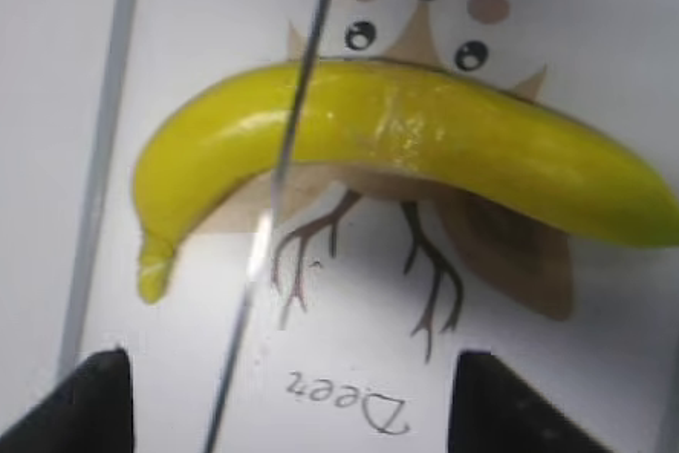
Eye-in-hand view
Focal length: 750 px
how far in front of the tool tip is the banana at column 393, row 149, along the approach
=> 12.6 cm
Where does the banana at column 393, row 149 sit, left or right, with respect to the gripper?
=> right
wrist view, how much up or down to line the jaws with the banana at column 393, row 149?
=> up 0.8 cm
